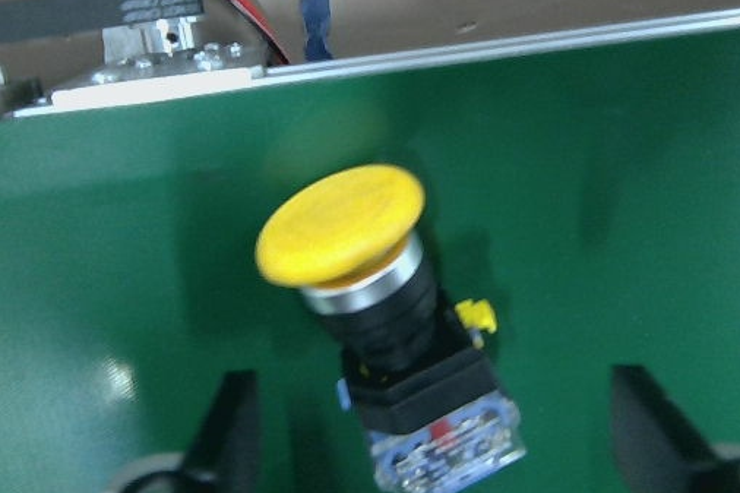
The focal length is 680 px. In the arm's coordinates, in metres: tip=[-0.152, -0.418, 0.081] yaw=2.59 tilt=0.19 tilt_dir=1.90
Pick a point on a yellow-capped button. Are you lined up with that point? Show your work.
Yellow-capped button: pixel (335, 230)
Spot straight below the gripper: (429, 392)
Offset right in the picture: about -0.021 m
Offset up in the picture: about 0.042 m
Picture right, in the arm's axes = (cos(yaw), sin(yaw)) = (cos(2.59), sin(2.59)) = (-0.852, 0.524)
Picture up, in the arm's axes = (-sin(yaw), cos(yaw)) = (-0.524, -0.852)
Move = offset right * picture right + offset up * picture up = -0.021 * (-0.852, 0.524) + 0.042 * (-0.524, -0.852) = (-0.004, -0.047) m
Goal = tip + move = (-0.152, -0.418) + (-0.004, -0.047) = (-0.156, -0.465) m
Distance to move = sqrt((-0.004)^2 + (-0.047)^2) = 0.047 m
Lined up (within 0.02 m)? 0.047 >= 0.02, so no
